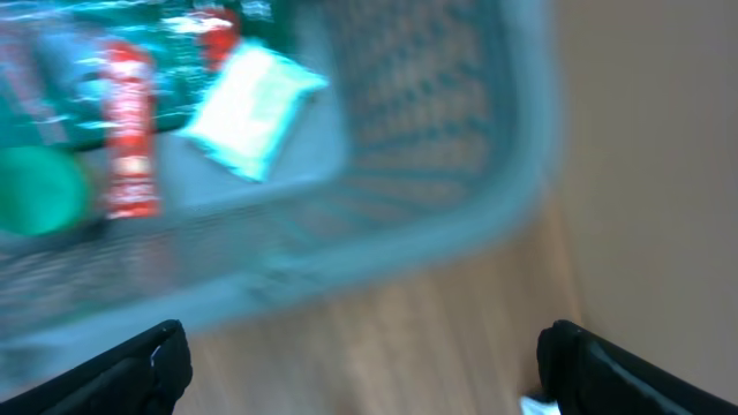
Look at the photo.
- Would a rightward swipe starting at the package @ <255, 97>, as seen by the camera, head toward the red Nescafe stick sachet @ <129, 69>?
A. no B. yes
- A
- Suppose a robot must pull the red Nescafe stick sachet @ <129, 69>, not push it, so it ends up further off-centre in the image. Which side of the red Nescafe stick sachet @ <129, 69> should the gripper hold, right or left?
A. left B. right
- A
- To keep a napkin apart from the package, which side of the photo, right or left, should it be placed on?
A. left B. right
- B
